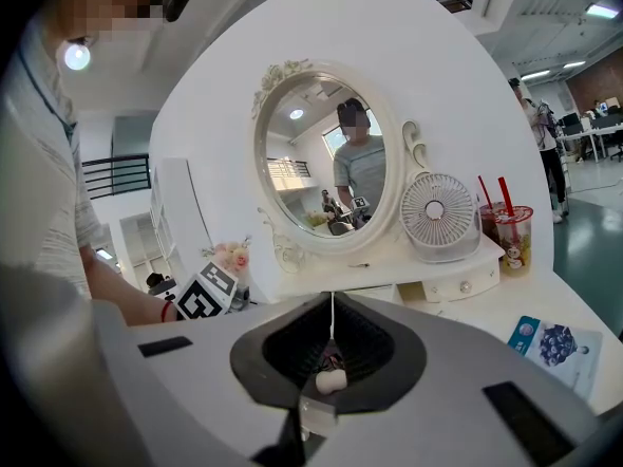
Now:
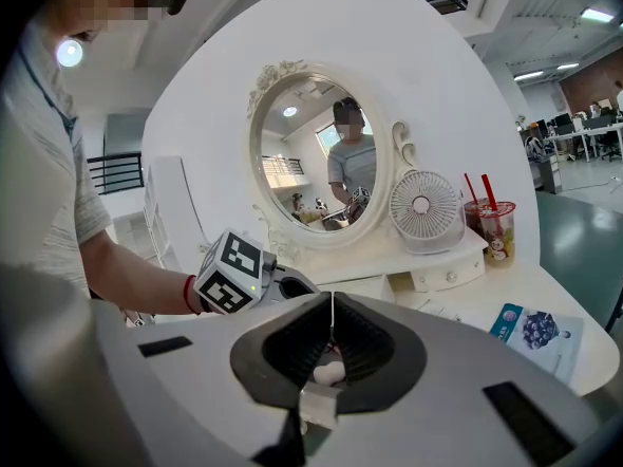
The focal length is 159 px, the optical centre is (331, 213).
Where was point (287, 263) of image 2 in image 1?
[292, 269]
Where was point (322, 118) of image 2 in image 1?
[329, 121]
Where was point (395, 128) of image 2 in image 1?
[405, 128]
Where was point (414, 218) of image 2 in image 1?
[427, 224]
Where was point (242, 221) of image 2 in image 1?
[247, 224]
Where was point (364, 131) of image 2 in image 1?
[371, 132]
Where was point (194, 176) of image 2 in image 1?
[200, 179]
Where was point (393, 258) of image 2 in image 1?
[403, 266]
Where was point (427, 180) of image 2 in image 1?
[440, 183]
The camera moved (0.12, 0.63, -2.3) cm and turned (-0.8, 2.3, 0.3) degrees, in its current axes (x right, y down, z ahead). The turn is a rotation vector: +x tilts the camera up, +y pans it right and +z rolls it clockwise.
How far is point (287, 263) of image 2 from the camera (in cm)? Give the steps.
Same point in image 1: (292, 269)
Lens distortion: small
Corrected for the turn = (292, 269) rotated by (0.8, -2.3, -0.3) degrees = (286, 267)
Disparity in y = 267 - 263 = 4 px, too small to triangulate
Estimated depth ≈ 63.7 cm
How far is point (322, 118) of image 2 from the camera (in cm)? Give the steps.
Same point in image 1: (329, 121)
Lens distortion: too large to triangulate
Estimated depth ≈ 49.3 cm
